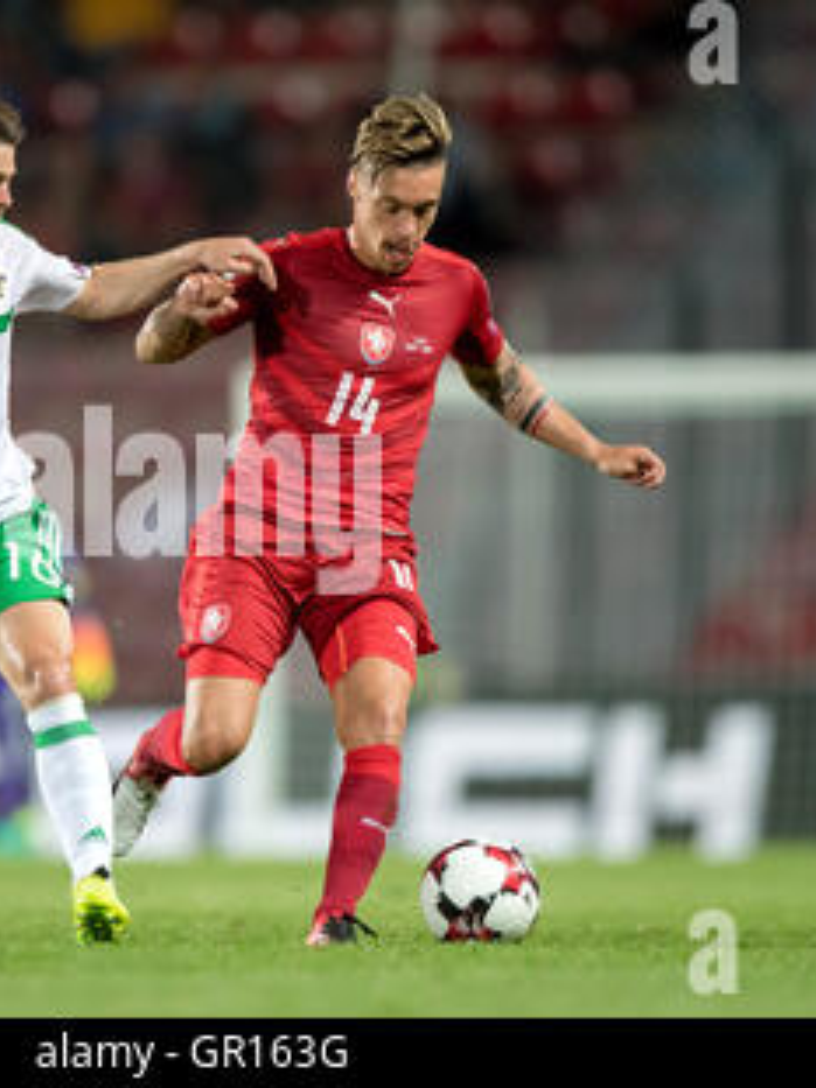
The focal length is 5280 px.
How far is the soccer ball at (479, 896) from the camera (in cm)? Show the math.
Edge pixels: (418, 892), (541, 892)
True span ≈ 33.7 cm
Span in the image = 541 - 418 = 123 px
Distance from the camera = focal length × true span / span in the image = 5280 × 33.7 / 123 = 1446.6 cm
